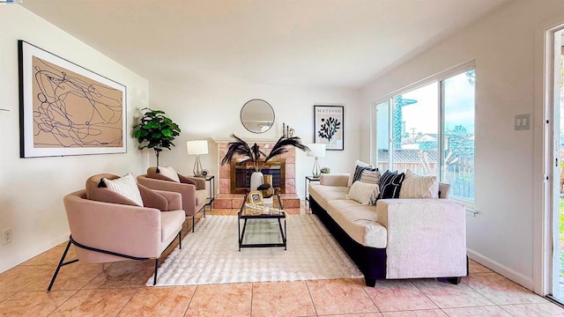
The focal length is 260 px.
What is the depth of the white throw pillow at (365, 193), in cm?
301.8
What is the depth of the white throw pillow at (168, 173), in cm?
362.0
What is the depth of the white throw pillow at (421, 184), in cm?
243.6
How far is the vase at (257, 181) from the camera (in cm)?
368.0
